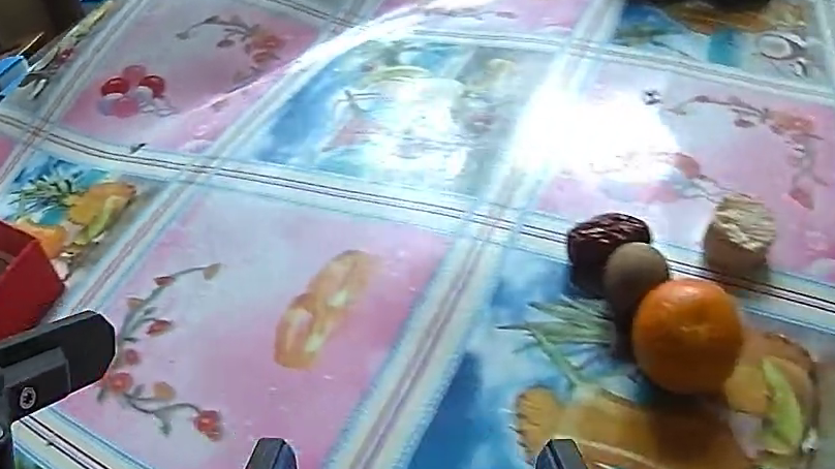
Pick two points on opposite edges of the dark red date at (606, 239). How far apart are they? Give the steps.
Physical size ≈ 3.0 cm
Edge pixels: (571, 278), (630, 214)
Size in the image = √((630 − 571)² + (278 − 214)²) = 87 px
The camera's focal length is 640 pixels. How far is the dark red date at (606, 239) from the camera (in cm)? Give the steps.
Distance from the camera = focal length × physical size / size in the image = 640 × 3.0 / 87 = 22.1 cm
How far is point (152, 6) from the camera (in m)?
0.378
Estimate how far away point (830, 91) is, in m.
0.266
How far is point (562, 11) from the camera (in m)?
0.349
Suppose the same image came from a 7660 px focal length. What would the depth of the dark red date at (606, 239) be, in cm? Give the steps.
Distance from the camera = focal length × physical size / size in the image = 7660 × 3.0 / 87 = 264.1 cm
